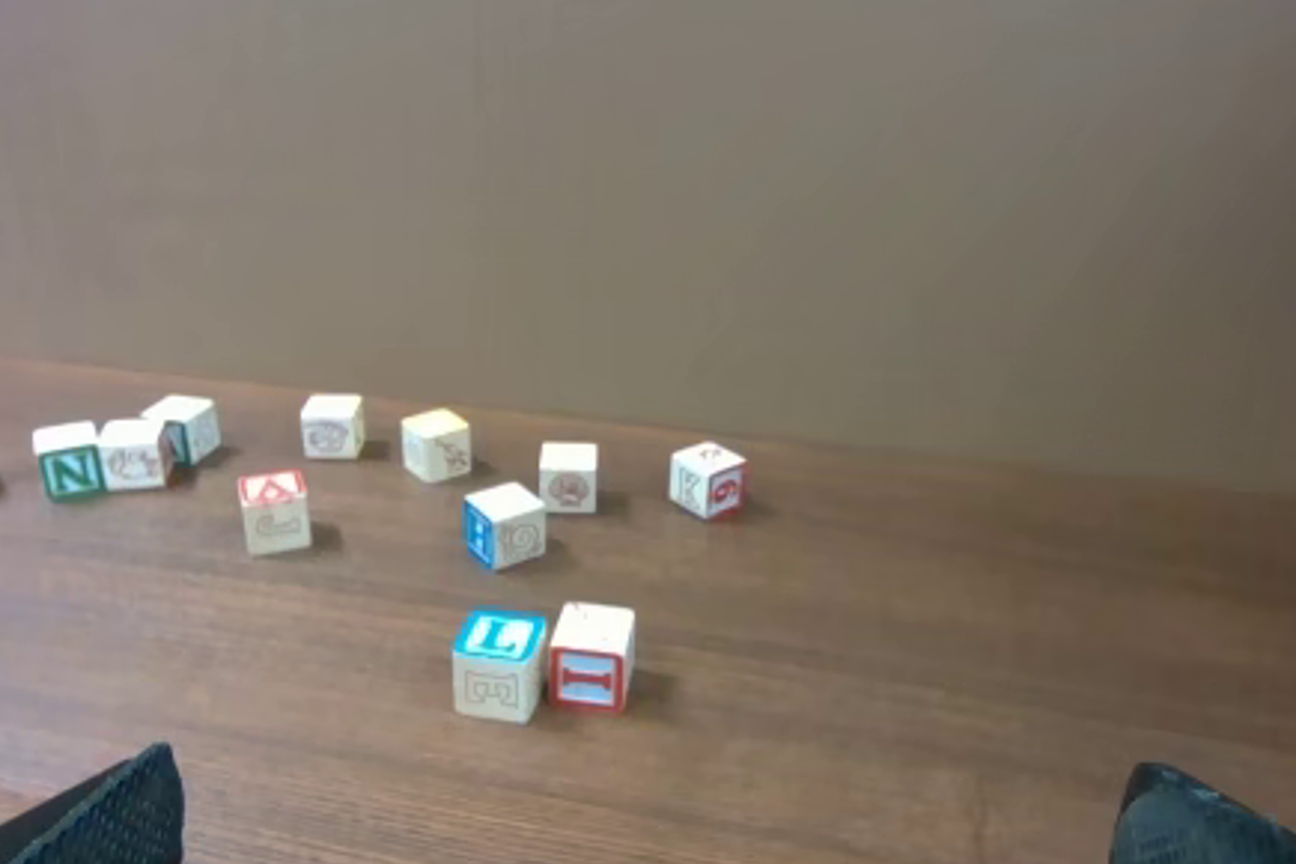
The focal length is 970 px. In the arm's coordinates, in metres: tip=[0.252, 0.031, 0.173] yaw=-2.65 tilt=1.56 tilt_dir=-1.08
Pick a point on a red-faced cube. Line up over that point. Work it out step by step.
Red-faced cube: at (594, 653)
Going straight down, the gripper lands: below the image
Error right in the image ≈ -0.014 m
Error up in the image ≈ 0.236 m
Image right, in the arm's axes = (cos(yaw), sin(yaw)) = (cos(-2.65), sin(-2.65)) = (-0.882, -0.472)
Image up, in the arm's axes = (-sin(yaw), cos(yaw)) = (0.472, -0.882)
Move = error right · image right + error up · image up = -0.014 · (-0.882, -0.472) + 0.236 · (0.472, -0.882) = (0.124, -0.202) m
Target = tip + move = (0.252, 0.031) + (0.124, -0.202) = (0.376, -0.171) m
Distance to move = √(0.124² + (-0.202)²) = 0.237 m
Lined up before the move (within 0.02 m)? 0.237 ≥ 0.02, so no
